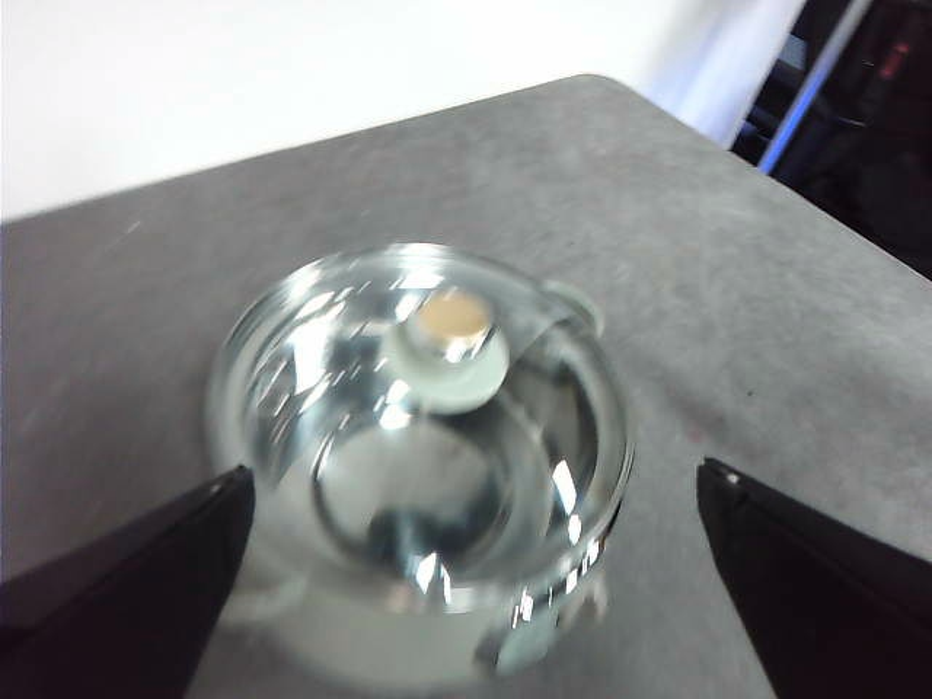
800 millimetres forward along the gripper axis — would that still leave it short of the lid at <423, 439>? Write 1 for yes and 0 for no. 0
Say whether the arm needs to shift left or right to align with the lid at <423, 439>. left
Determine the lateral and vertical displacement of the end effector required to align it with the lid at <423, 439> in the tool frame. 42 millimetres to the left / 173 millimetres down
